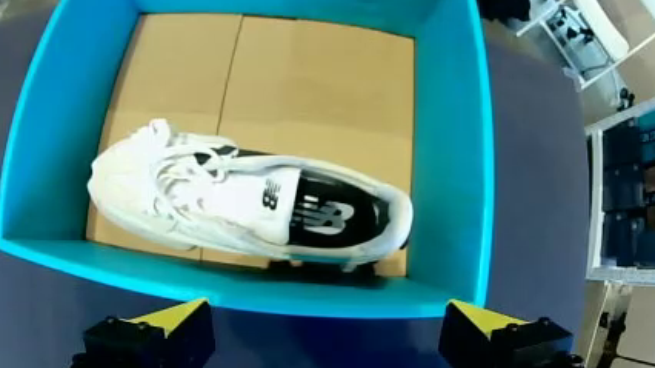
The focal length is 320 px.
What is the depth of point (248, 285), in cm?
21.0
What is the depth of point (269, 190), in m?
0.218
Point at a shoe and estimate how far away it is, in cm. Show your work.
Pixel: (248, 202)
Edges: (237, 253), (262, 155)
Span in pixels = √((262 − 237)² + (253 − 155)²) = 101 px
Actual span ≈ 7.1 cm
Depth = focal length × actual span ÷ span in pixels = 320 × 7.1 ÷ 101 = 22.5 cm
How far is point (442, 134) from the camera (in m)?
0.279
